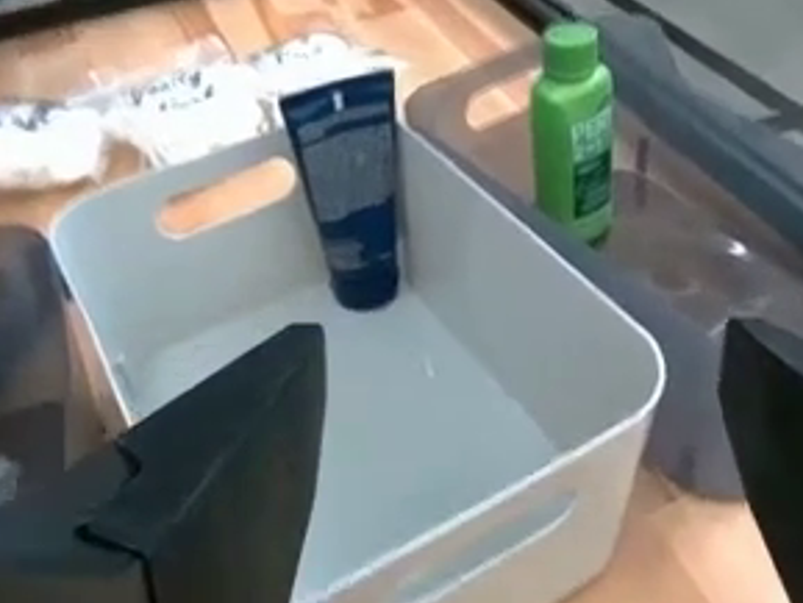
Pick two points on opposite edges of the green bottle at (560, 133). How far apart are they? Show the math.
Actual size ≈ 3.5 cm
Edge pixels: (532, 133), (612, 133)
Size in the image = 612 − 532 = 80 px
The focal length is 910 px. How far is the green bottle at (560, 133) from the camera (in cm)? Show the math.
Distance from the camera = focal length × actual size / size in the image = 910 × 3.5 / 80 = 39.8 cm
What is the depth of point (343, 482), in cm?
32.1
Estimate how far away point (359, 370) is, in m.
0.363
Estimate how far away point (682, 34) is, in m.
2.485
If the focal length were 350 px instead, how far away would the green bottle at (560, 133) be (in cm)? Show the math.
Distance from the camera = focal length × actual size / size in the image = 350 × 3.5 / 80 = 15.3 cm
